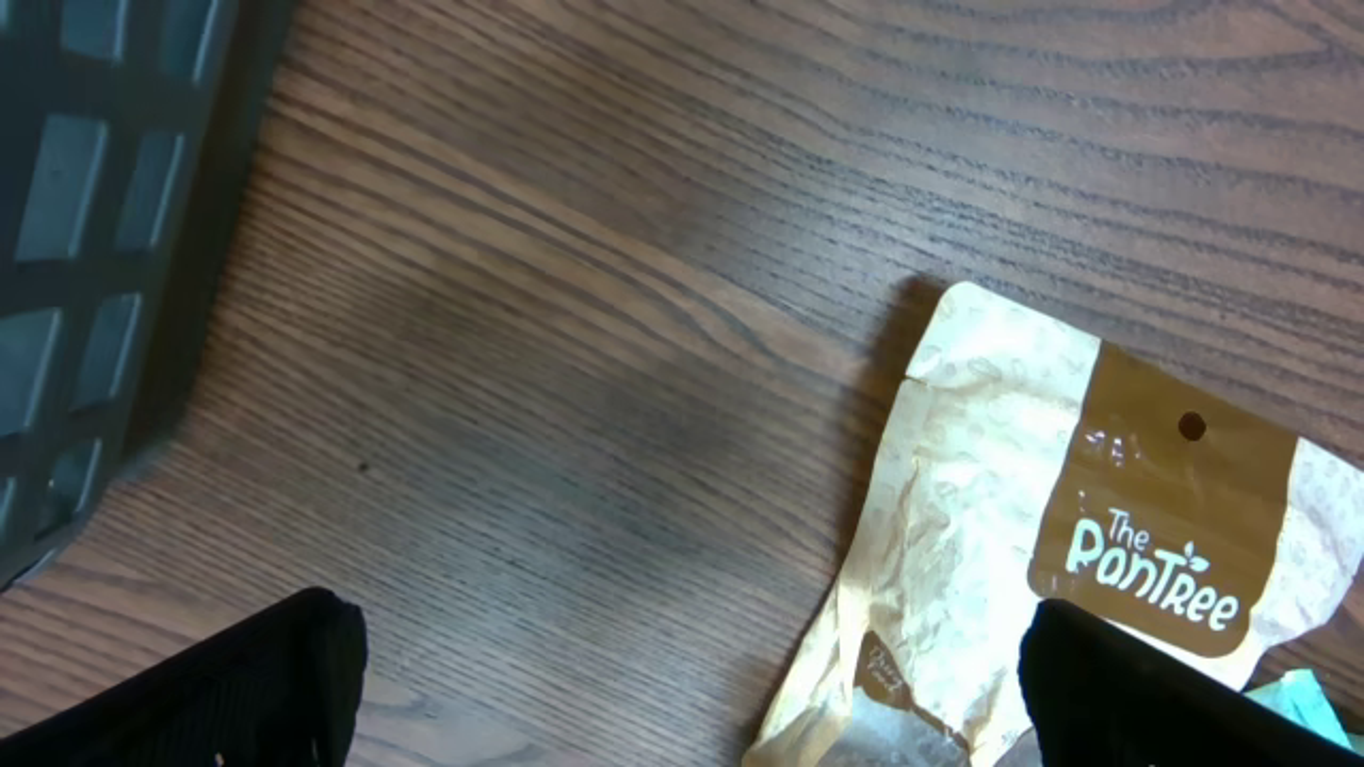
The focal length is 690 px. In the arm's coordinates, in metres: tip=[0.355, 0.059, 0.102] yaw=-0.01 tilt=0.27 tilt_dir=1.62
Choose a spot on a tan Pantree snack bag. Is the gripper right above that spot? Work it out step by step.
Tan Pantree snack bag: at (1081, 482)
Spot straight below the gripper: (688, 429)
Error right in the image: about 0.099 m
Error up in the image: about -0.004 m
Image right, in the arm's axes = (cos(yaw), sin(yaw)) = (cos(-0.01), sin(-0.01)) = (1.000, -0.010)
Image up, in the arm's axes = (-sin(yaw), cos(yaw)) = (0.010, 1.000)
Move = error right * image right + error up * image up = 0.099 * (1.000, -0.010) + (-0.004) * (0.010, 1.000) = (0.099, -0.005) m
Target = tip + move = (0.355, 0.059) + (0.099, -0.005) = (0.454, 0.054) m
Distance to move = sqrt(0.099^2 + (-0.005)^2) = 0.099 m
Lined up (within 0.02 m)? 0.099 >= 0.02, so no
